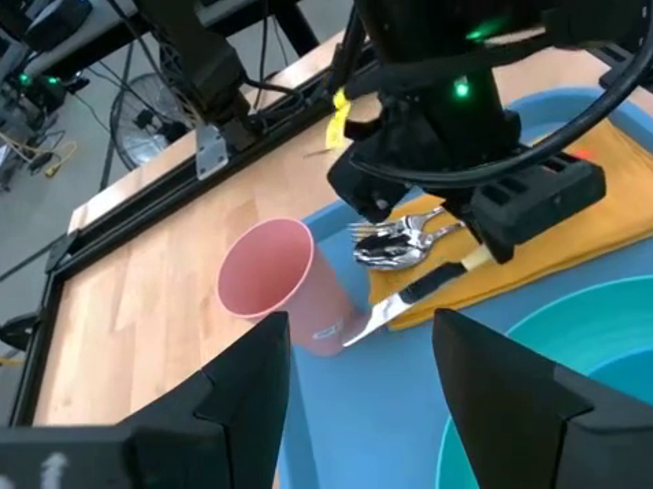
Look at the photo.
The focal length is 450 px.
Prompt: I need to know whether the ribbed pink cup @ (278, 277) is less than 6 in from the hand's fingertips. (yes/no)
Response: no

Prompt: quick check: the yellow napkin @ (649, 200) left or right of the tool tip
Tell me briefly.
Response: From what I can see, right.

Prompt: If the end effector travels 10 in straight along where it's pointed, does it stop short of the yellow napkin @ (649, 200)? (yes/no)
Response: no

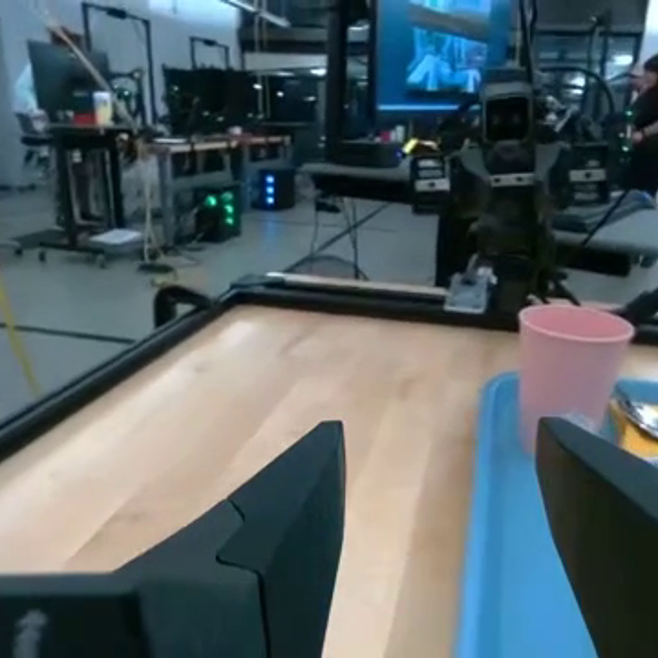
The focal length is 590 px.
Prompt: I need to know whether the ribbed pink cup @ (569, 364) is less than 20 in from the hand's fingertips. (yes/no)
Response: yes

